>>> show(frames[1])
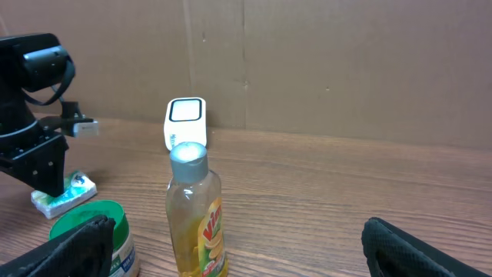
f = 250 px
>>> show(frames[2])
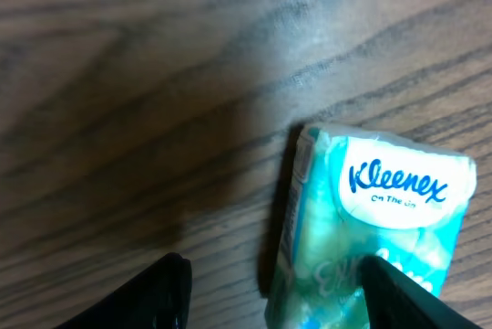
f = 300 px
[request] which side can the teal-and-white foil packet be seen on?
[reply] right
